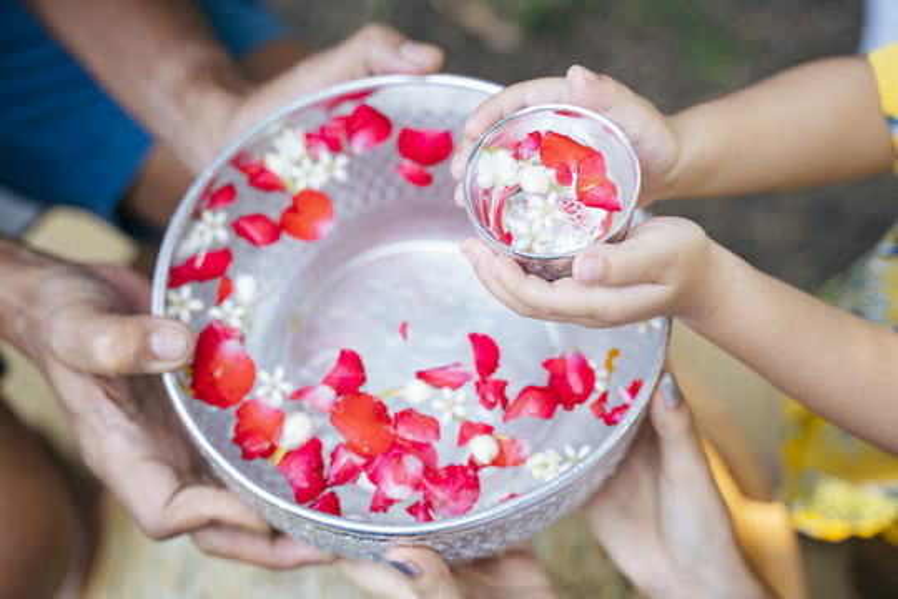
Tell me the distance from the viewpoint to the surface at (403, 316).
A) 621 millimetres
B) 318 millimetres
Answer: A
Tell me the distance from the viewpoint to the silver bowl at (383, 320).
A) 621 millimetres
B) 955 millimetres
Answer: A
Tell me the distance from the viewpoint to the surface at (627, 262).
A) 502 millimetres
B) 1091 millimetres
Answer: A
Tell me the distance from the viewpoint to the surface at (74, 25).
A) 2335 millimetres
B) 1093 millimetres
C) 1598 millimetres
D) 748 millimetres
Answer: D
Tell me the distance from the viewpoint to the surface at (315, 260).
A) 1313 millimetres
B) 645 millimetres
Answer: B
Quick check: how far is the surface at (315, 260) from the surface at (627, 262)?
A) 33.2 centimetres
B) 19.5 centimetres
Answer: B
